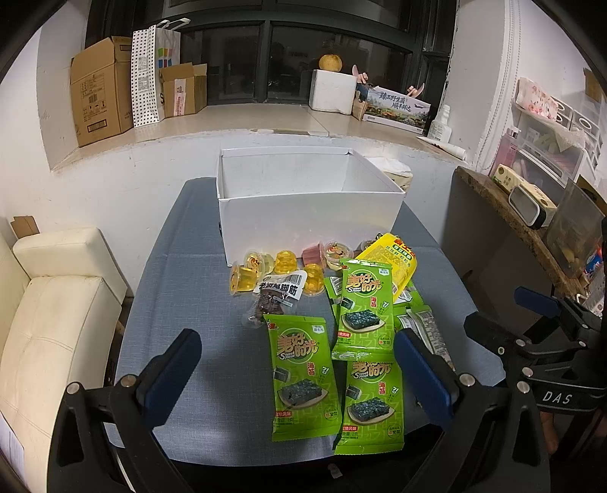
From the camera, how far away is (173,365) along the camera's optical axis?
7.5 centimetres

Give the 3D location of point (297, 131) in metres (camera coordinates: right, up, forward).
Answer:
(-0.005, 0.322, 0.511)

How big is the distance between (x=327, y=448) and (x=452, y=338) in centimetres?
24.3

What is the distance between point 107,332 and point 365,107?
4.094 feet

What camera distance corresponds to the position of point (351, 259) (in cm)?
33.6

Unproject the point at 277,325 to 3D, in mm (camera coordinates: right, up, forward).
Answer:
(-24, -71, 255)

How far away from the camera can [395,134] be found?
662mm

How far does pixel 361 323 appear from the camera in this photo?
27.1 cm

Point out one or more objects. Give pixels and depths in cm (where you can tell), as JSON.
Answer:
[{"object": "cream sofa", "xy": [49, 303]}, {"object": "grey-blue table", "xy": [182, 266], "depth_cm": 33.8}, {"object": "dark meat snack", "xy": [273, 300], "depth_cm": 29.4}, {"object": "foam box", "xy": [330, 89], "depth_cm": 71.2}, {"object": "empty white box", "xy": [307, 224], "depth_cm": 33.0}, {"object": "yellow bag", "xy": [391, 266], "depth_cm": 32.9}]

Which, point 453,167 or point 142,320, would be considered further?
point 453,167

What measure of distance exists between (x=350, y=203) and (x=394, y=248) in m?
0.10

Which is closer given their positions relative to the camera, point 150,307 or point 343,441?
point 343,441

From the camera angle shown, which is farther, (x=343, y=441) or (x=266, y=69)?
(x=266, y=69)

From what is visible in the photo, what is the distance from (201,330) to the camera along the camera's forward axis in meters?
0.27

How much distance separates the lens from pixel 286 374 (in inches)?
8.59

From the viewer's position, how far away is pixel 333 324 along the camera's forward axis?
297 millimetres

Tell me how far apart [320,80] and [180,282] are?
84.4 cm

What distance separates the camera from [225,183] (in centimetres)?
45.0
